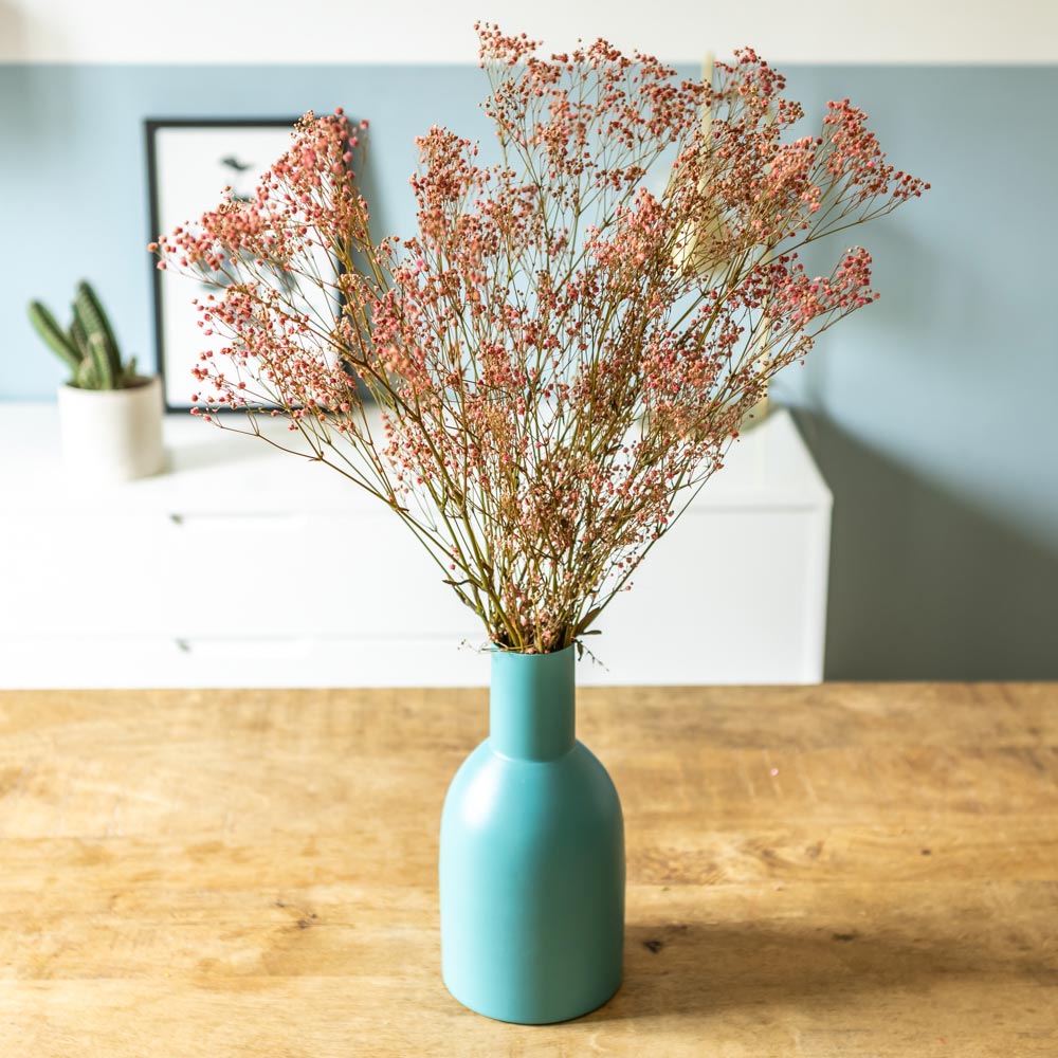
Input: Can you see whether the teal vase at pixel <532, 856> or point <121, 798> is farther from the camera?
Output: point <121, 798>
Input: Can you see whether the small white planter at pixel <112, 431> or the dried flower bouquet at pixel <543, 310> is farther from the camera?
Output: the small white planter
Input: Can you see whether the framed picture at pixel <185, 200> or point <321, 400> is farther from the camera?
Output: the framed picture at pixel <185, 200>
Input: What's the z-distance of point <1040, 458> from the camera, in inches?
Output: ~116.0in
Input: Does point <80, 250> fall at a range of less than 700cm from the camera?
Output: yes
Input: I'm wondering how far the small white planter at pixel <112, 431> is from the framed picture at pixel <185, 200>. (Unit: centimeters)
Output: ~42.9cm
